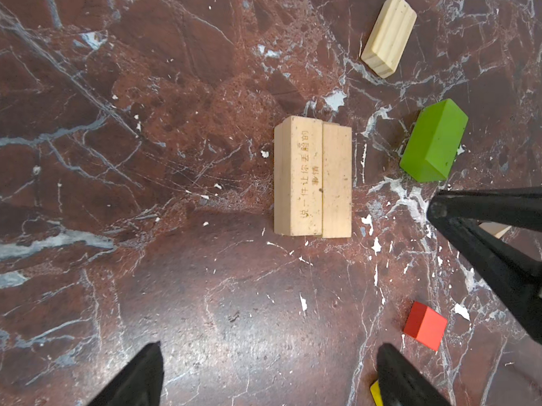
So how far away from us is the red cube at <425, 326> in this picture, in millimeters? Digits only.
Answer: 245
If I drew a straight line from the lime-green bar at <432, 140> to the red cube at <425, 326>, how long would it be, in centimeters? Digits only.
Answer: 15.5
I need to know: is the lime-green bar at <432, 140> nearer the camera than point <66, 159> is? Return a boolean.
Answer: False
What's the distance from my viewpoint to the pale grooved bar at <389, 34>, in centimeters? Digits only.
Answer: 23.3
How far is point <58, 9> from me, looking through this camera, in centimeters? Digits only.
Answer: 16.0
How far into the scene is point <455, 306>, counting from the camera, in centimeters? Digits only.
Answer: 28.1
